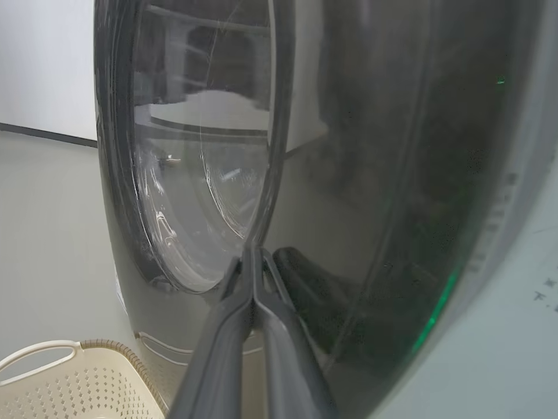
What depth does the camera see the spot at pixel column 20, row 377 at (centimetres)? It's 31 centimetres away.
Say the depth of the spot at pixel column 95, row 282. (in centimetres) Close to 59 centimetres.
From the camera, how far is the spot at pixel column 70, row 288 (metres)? It's 0.56 metres away.
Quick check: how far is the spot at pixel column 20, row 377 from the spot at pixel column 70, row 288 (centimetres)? Just about 28 centimetres.
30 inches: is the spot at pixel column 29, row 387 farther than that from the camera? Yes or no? no
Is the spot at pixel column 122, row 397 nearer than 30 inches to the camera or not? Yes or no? yes
